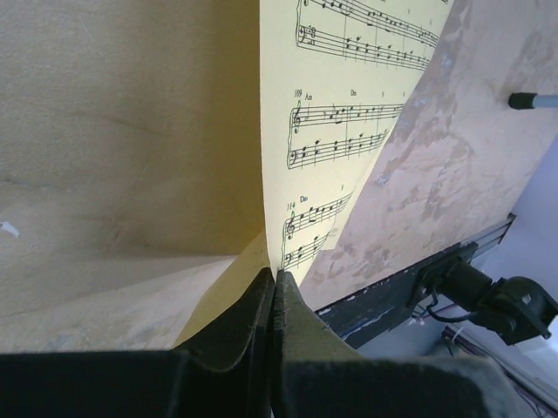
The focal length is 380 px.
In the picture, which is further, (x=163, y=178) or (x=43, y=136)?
(x=163, y=178)

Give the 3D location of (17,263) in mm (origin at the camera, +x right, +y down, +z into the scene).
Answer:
(-105, 22, 154)

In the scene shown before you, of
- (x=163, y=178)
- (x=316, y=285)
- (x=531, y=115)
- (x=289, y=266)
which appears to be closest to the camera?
(x=289, y=266)

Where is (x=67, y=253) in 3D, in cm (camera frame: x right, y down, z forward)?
(-9.2, 2.0, 16.6)

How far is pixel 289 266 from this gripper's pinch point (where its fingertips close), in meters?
0.007

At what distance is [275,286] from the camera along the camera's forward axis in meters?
0.12

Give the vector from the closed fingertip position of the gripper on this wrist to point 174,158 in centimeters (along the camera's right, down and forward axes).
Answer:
(-4.7, -4.9, 2.8)

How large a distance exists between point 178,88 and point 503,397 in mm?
158

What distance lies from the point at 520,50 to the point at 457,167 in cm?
13.2

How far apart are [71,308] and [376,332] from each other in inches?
16.45

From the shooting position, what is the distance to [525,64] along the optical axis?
39.3 cm

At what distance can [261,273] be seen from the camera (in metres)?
0.13

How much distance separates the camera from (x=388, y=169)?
31.5 centimetres

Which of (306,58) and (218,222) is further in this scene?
(218,222)

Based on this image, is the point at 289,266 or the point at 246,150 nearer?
the point at 289,266

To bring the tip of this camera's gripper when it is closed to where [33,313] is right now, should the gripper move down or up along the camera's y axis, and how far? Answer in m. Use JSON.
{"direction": "down", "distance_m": 0.021}

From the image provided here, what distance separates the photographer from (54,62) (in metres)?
0.13

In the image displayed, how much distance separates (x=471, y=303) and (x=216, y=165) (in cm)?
49.5

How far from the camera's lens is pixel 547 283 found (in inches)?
28.77

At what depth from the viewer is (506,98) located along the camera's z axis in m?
0.41

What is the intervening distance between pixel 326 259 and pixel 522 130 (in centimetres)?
38.6

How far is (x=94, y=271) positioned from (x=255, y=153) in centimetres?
9.9

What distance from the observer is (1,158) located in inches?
5.19

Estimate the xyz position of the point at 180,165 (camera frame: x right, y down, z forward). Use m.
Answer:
(-0.047, -0.021, 0.180)

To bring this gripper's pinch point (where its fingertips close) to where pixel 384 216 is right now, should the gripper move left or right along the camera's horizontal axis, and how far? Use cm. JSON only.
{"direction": "right", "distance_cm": 10.2}

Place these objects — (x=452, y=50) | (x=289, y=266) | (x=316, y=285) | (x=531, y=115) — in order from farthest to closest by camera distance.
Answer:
(x=531, y=115)
(x=316, y=285)
(x=452, y=50)
(x=289, y=266)

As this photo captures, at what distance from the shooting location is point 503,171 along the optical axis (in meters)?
0.55
